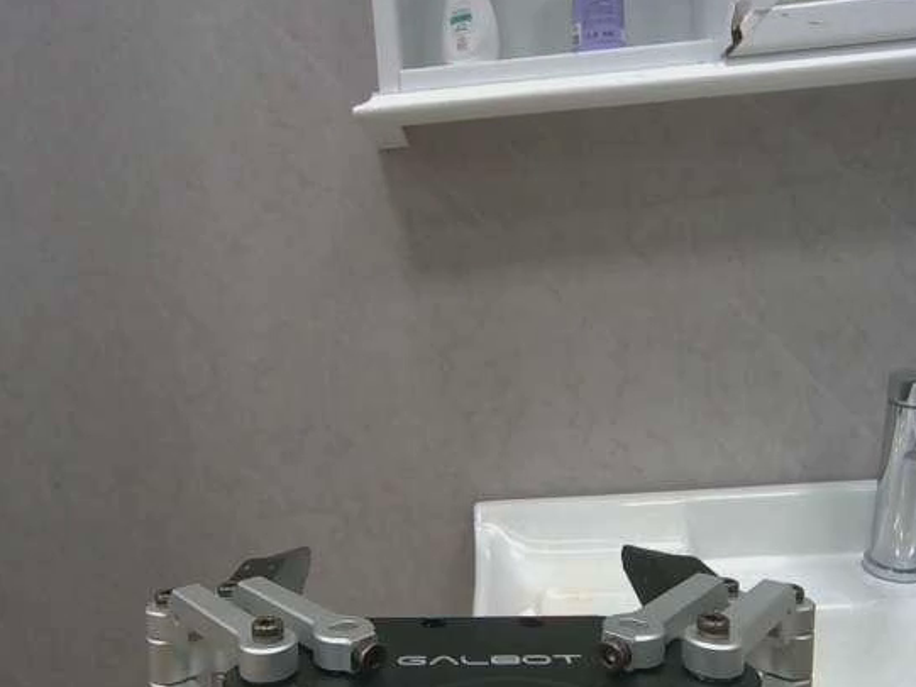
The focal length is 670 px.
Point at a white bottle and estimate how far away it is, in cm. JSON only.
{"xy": [469, 41], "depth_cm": 54.3}
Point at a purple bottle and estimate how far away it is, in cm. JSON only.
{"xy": [608, 26], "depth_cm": 53.9}
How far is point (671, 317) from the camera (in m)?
0.662
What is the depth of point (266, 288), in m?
0.682
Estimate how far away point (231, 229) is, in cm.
67.2
